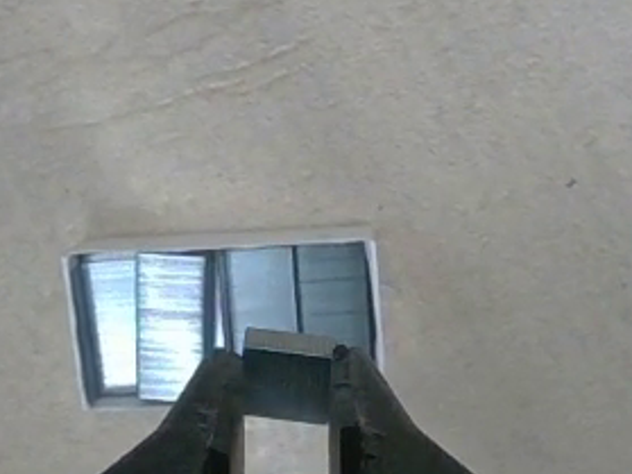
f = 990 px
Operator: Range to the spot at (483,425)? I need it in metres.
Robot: That's 0.188 metres.
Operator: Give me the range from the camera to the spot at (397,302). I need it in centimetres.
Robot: It's roughly 18.4 centimetres from the lens.
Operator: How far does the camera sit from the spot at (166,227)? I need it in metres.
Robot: Maybe 0.184 metres.
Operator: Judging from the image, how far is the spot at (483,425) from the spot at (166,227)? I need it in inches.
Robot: Around 2.8 inches.
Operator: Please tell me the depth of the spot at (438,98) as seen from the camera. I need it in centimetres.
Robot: Approximately 17.5 centimetres.
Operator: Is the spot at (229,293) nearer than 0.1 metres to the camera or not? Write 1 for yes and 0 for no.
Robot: 0
